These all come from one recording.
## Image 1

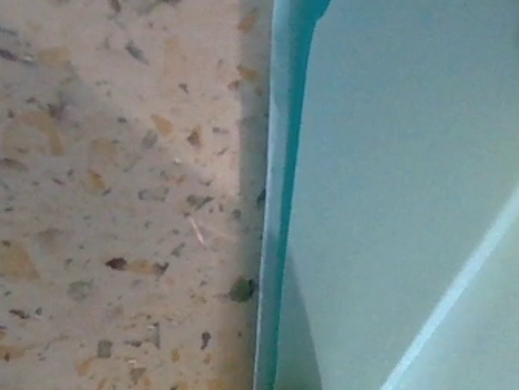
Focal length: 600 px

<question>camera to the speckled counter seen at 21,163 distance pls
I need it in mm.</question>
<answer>60</answer>
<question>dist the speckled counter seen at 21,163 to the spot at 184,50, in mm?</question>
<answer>20</answer>
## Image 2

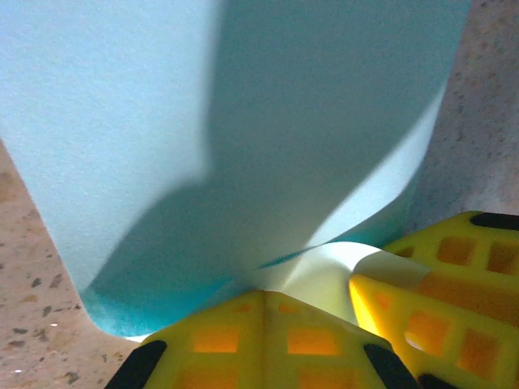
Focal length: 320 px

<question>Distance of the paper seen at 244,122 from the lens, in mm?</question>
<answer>71</answer>
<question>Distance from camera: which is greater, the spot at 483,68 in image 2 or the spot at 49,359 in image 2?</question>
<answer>spot at 483,68 in image 2</answer>
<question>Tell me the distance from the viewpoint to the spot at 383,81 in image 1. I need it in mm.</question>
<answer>80</answer>
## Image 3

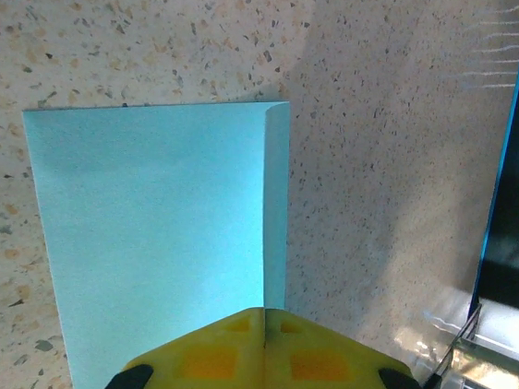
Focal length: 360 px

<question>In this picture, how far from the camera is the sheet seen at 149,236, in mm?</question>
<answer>118</answer>
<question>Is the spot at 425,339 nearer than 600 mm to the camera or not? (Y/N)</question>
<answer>Y</answer>
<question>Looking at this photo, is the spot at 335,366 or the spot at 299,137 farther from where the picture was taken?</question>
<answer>spot at 299,137</answer>
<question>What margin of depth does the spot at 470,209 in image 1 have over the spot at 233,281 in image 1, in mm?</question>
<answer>20</answer>
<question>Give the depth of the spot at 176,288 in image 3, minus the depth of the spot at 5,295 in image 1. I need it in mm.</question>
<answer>67</answer>
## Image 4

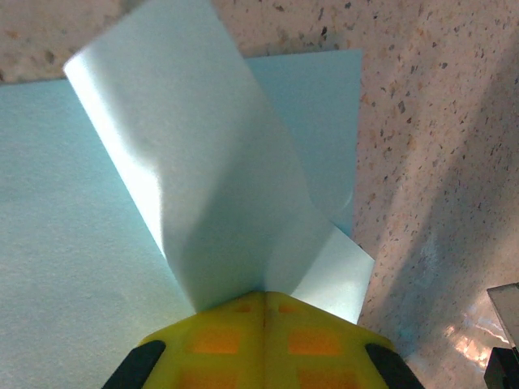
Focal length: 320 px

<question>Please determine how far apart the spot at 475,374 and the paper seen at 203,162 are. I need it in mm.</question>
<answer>371</answer>
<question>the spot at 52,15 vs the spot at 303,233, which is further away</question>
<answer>spot at 303,233</answer>
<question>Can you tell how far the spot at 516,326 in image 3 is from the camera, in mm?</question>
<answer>585</answer>
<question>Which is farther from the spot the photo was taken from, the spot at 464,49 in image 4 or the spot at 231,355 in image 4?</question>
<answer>spot at 464,49 in image 4</answer>
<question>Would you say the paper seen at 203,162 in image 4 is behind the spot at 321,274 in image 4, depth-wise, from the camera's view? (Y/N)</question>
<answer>N</answer>
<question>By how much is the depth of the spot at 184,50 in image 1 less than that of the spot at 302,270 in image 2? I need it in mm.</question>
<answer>31</answer>
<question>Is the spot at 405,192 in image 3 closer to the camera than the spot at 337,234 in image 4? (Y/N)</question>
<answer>N</answer>
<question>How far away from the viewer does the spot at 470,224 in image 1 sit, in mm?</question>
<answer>98</answer>
